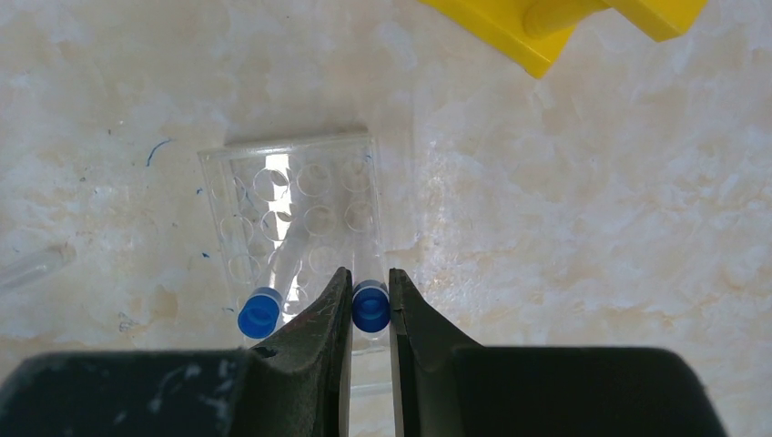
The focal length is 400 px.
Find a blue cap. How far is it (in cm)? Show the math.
Pixel: (259, 316)
Opposite edges: (245, 305), (277, 321)
Size in pixels = sqrt((277 - 245)^2 + (321 - 305)^2) = 36 px
Real size: about 1.2 cm
Distance from the camera = focal length * real size / size in pixels = 400 * 1.2 / 36 = 13.3 cm
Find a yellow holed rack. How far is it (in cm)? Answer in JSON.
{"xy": [523, 26], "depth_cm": 18.2}
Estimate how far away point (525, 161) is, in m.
0.215
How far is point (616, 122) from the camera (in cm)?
21.3
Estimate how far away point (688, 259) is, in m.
0.241
